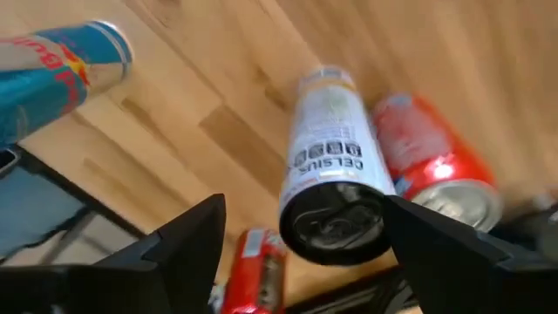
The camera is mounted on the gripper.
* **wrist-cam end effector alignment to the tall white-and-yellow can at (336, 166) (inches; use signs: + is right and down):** 0.5, -0.3
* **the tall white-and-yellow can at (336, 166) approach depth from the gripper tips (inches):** 0.8
